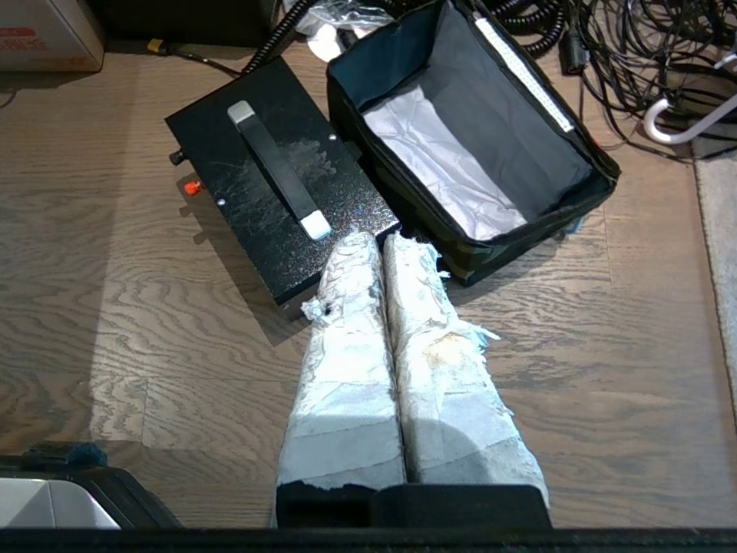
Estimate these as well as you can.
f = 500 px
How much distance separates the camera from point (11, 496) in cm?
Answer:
39.0 centimetres
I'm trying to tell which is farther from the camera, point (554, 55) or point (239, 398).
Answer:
point (554, 55)
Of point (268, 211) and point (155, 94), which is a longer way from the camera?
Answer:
point (155, 94)
